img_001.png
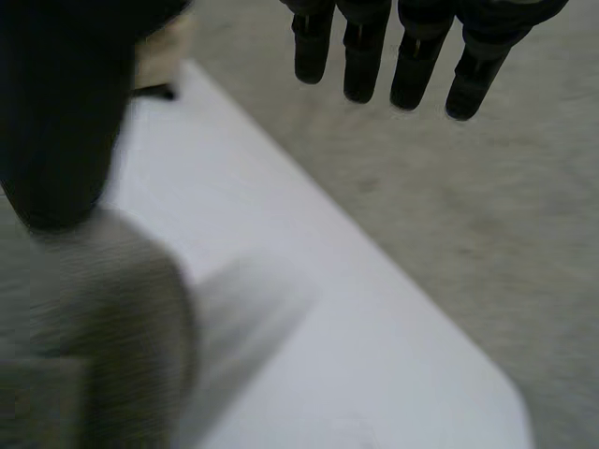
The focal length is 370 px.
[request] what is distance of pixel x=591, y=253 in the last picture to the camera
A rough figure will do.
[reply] 551 millimetres
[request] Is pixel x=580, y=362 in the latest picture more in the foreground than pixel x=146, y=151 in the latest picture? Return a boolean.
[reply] false
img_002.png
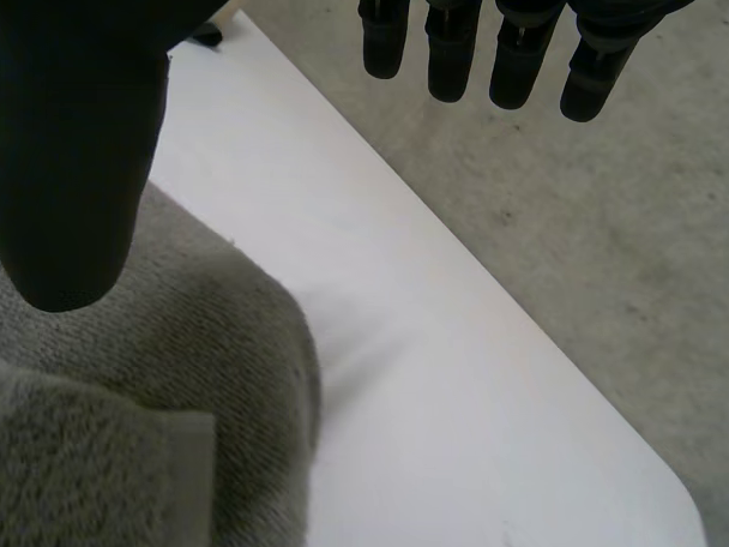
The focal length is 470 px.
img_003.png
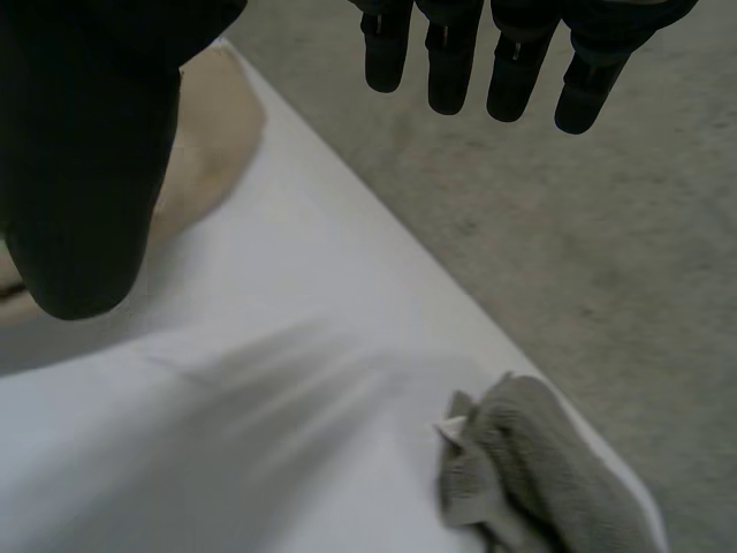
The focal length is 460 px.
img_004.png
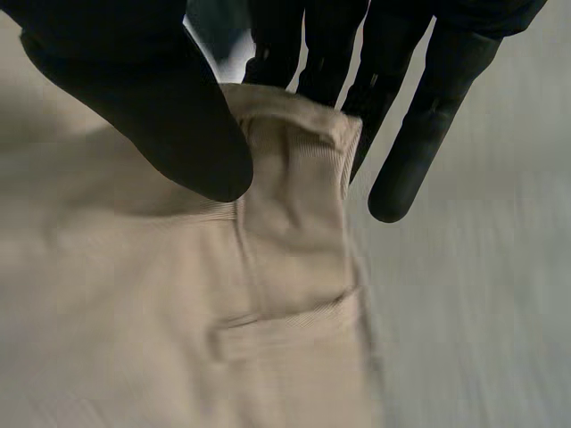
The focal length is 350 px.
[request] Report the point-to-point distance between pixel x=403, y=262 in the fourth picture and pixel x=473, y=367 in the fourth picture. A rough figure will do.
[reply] 190 millimetres
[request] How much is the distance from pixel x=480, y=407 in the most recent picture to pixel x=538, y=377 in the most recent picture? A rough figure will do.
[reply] 94 millimetres
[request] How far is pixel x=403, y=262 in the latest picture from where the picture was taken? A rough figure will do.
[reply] 612 millimetres
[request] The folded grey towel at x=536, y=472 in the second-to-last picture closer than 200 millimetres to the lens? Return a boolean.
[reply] false
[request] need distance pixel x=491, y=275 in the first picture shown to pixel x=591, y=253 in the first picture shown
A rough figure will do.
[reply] 140 millimetres
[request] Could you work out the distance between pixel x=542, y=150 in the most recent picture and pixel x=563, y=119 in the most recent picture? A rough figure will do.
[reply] 63 millimetres
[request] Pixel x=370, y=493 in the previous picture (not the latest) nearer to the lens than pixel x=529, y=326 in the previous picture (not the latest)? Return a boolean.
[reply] true
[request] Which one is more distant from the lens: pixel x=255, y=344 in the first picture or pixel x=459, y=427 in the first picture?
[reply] pixel x=459, y=427 in the first picture
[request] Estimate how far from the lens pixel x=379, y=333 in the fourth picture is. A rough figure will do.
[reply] 597 millimetres
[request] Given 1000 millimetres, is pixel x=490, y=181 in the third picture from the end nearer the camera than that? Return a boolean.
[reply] true
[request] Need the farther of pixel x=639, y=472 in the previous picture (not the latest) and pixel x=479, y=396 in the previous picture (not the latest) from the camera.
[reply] pixel x=639, y=472 in the previous picture (not the latest)
